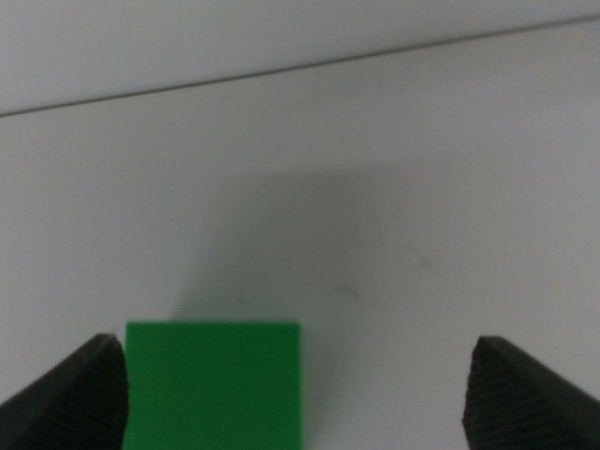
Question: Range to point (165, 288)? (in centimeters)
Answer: 21.5 centimeters.

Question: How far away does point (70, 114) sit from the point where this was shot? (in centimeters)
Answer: 23.2 centimeters.

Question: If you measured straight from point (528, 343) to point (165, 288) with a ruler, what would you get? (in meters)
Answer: 0.136 meters.

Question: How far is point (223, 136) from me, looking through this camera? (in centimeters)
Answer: 23.1 centimeters.

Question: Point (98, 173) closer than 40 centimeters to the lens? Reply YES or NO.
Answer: YES.

